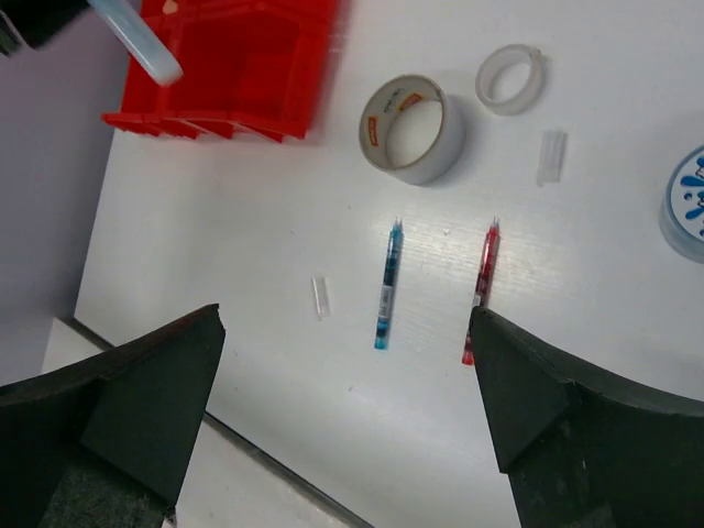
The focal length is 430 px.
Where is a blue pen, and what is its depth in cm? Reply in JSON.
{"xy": [397, 231], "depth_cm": 40.3}
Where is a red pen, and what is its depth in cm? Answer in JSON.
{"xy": [490, 252], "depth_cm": 35.3}
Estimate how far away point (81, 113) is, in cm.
69.8
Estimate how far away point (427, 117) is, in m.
0.40
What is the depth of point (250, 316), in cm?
50.0
